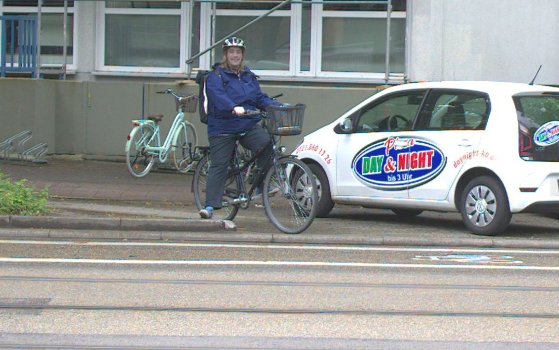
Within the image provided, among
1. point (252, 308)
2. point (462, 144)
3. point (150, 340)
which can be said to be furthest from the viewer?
point (462, 144)

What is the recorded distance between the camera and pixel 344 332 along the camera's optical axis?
10.9m

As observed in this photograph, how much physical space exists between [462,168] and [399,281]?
4719 millimetres

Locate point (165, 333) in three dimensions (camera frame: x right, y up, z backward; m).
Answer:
(-0.65, -0.90, -10.74)

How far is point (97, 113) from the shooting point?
91.0 ft

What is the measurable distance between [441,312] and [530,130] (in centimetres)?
613

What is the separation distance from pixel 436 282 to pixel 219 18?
1515cm

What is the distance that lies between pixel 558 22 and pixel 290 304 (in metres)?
19.9

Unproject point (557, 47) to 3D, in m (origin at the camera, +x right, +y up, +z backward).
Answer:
(4.66, 2.11, -31.26)

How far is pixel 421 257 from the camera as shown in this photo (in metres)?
15.8

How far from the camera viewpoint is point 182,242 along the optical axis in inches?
668

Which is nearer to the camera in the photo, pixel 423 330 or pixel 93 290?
pixel 423 330

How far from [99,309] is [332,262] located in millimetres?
3482

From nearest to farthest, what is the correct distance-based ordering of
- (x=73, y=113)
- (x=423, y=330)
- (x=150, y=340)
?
(x=150, y=340), (x=423, y=330), (x=73, y=113)

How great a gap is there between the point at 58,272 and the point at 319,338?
11.8 ft

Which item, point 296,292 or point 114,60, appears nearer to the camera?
point 296,292

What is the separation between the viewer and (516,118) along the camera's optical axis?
703 inches

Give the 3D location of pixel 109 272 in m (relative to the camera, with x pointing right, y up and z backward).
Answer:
(-1.26, -0.71, -13.90)

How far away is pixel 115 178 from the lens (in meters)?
24.7

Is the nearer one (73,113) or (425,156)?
(425,156)

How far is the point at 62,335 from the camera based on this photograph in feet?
34.6

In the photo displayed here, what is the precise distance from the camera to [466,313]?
38.9ft

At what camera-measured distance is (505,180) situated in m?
18.0
